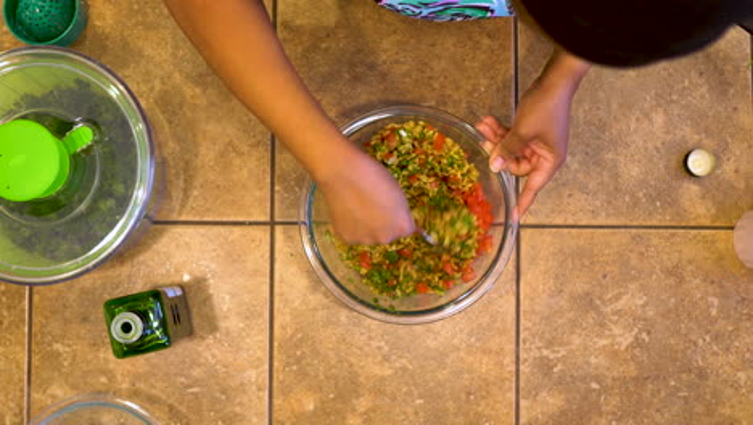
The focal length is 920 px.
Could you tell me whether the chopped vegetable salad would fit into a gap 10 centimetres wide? No
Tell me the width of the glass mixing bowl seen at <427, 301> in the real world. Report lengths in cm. Around 24.3 centimetres
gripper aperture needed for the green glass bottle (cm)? Around 6.6 centimetres
